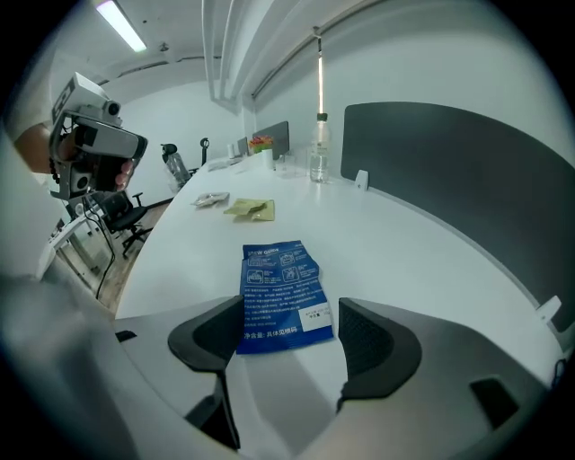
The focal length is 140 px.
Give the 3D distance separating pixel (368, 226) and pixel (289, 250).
The distance is about 5.8 inches.
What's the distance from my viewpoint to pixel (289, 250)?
Estimated at 6.8 inches.
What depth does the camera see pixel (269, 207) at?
I'd estimate 11.1 inches.
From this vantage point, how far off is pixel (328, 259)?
Depth: 6.4 inches.
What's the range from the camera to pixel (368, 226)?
It's roughly 8.5 inches from the lens.
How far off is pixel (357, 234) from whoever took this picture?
About 7.9 inches.
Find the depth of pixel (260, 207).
Estimated at 10.8 inches.
